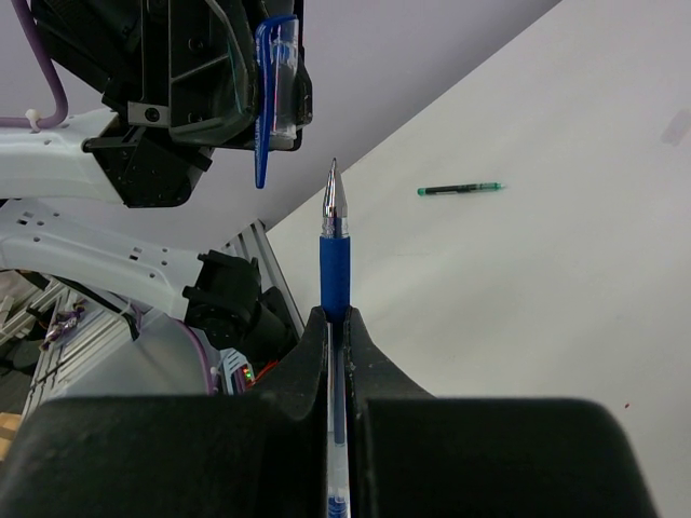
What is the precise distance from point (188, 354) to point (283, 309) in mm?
189

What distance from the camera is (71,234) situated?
41.0 cm

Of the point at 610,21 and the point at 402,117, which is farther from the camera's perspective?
the point at 402,117

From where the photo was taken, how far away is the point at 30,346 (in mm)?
1122

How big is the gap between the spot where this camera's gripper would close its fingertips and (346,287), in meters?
0.018

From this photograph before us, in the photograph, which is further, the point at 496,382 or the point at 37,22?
the point at 496,382

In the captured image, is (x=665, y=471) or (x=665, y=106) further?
(x=665, y=106)

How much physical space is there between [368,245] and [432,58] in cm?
39.8

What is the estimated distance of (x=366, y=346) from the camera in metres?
0.107

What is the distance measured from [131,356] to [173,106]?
65.9 cm

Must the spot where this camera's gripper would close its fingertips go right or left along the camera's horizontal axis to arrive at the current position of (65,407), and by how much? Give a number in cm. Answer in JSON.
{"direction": "left", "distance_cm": 2.2}

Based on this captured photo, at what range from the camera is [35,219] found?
40.2 centimetres

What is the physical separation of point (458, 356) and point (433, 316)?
5.6 centimetres

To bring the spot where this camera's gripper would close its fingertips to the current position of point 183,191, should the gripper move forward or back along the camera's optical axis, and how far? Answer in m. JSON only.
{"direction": "forward", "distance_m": 0.160}

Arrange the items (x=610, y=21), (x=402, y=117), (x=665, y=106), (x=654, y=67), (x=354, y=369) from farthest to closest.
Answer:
1. (x=402, y=117)
2. (x=610, y=21)
3. (x=654, y=67)
4. (x=665, y=106)
5. (x=354, y=369)

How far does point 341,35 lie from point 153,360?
0.604m

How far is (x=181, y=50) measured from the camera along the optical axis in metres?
0.171

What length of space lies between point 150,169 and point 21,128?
0.373ft

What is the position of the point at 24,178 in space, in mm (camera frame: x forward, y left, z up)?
(322, 246, 63)

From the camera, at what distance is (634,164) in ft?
1.429

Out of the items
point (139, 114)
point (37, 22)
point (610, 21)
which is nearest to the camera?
point (139, 114)

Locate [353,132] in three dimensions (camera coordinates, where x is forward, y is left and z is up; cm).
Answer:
(76.5, -1.8, 23.2)

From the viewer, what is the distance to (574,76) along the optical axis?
22.48 inches

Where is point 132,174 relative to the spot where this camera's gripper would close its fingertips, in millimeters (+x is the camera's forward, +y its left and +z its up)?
(146, 147, 81)

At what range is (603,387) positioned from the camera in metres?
0.325

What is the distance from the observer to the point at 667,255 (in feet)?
1.185

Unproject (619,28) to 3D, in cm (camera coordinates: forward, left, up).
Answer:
(58.5, -38.5, 32.4)
